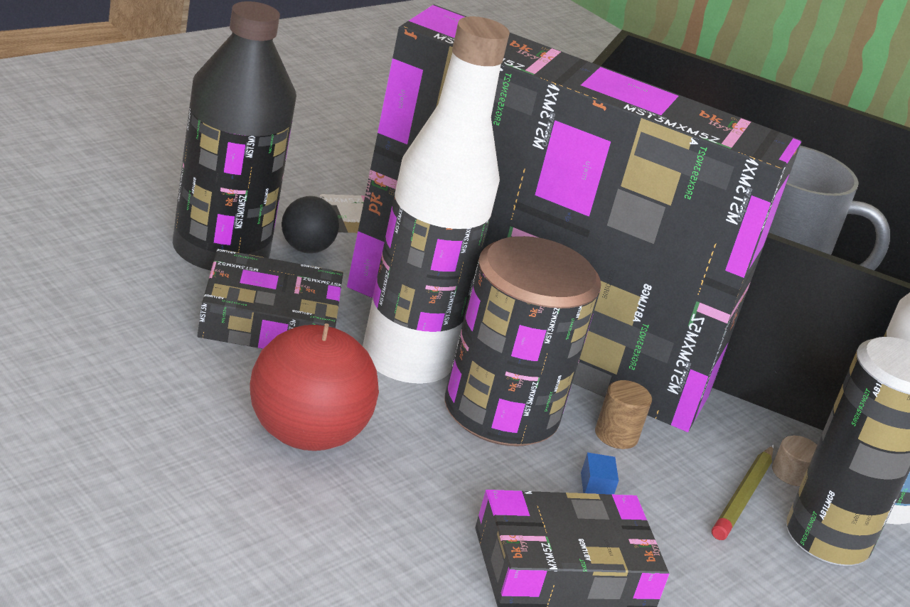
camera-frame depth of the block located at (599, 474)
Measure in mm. About 919 millimeters.
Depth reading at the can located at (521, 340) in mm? About 905 millimeters.
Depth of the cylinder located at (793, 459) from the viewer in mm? About 968 millimeters.
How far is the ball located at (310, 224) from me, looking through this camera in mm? About 1064 millimeters.
